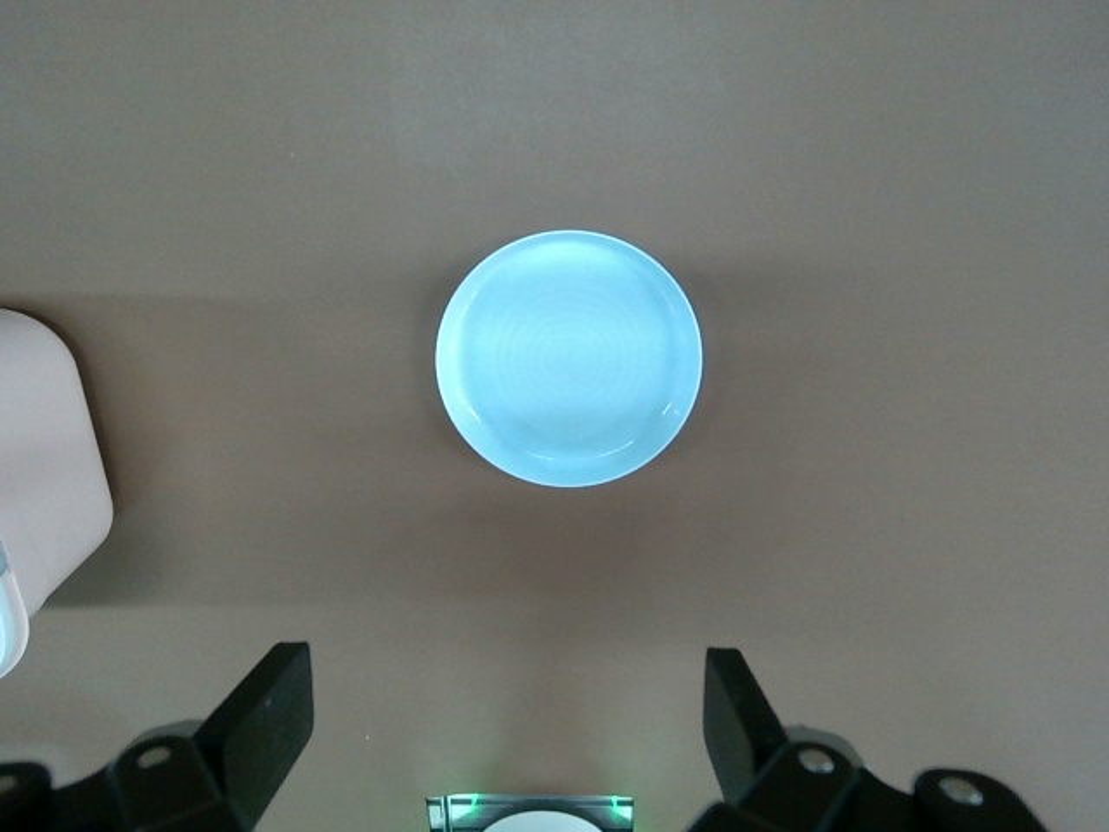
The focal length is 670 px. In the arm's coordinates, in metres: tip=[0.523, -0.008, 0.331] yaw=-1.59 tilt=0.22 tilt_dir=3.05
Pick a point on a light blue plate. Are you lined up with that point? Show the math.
Light blue plate: pixel (567, 351)
Going straight down, the gripper lands at: (545, 351)
Gap right in the picture ≈ 0.015 m
Gap up in the picture ≈ 0.000 m
Picture right, in the arm's axes = (cos(yaw), sin(yaw)) = (cos(-1.59), sin(-1.59)) = (-0.019, -1.000)
Picture up, in the arm's axes = (-sin(yaw), cos(yaw)) = (1.000, -0.019)
Move = gap right × picture right + gap up × picture up = 0.015 × (-0.019, -1.000) + 0.000 × (1.000, -0.019) = (0.000, -0.015) m
Goal = tip + move = (0.523, -0.008) + (0.000, -0.015) = (0.523, -0.023) m
Distance to move = √(0.000² + (-0.015)²) = 0.015 m
Lined up (within 0.02 m)? 0.015 < 0.02, so yes
